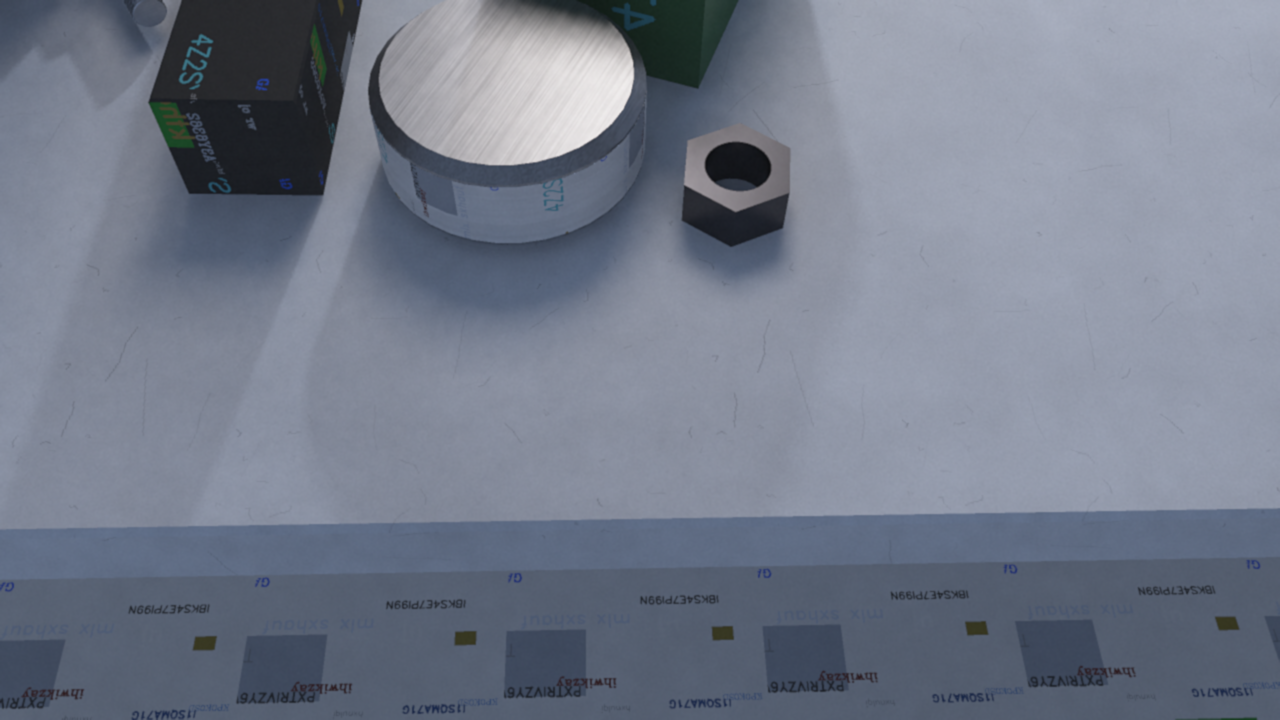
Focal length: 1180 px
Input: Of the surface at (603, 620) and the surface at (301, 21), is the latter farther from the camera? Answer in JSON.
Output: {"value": false}
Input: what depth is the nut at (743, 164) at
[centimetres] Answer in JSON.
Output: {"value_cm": 37.6}
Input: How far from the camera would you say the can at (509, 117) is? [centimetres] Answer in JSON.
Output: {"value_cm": 34.7}
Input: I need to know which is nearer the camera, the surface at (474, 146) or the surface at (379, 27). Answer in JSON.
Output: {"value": "surface at (474, 146)"}
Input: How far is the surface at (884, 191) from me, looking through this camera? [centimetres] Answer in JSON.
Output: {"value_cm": 38.1}
